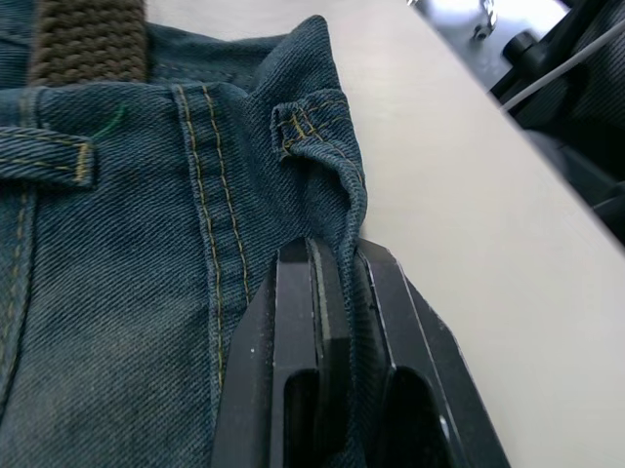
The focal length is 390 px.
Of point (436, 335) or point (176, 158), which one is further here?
point (176, 158)

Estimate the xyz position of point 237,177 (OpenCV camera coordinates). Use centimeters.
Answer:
(-2.1, -1.6, 11.0)

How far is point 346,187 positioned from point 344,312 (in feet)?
0.129

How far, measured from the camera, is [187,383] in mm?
78

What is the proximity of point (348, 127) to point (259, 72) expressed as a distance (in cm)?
3.6

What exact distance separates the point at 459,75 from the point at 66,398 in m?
0.231

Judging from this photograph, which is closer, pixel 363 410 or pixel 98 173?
pixel 363 410

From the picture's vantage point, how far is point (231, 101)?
4.55 inches

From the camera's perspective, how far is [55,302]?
0.083 m

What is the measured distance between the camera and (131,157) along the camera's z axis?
0.100 m

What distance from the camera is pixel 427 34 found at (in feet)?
0.784

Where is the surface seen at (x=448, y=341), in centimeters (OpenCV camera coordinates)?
(2.3, 1.8, 6.3)

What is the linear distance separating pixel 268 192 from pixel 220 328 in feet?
0.134

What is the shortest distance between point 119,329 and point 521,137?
19.8cm

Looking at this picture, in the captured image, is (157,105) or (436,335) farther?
(157,105)

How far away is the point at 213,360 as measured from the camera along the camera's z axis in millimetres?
81

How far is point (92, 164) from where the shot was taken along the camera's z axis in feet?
0.313

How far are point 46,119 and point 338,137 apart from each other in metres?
0.077

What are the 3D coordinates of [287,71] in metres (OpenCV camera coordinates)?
(-0.007, -0.050, 0.117)

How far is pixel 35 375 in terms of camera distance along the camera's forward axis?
0.076 m

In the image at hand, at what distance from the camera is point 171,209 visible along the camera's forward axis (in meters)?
0.100
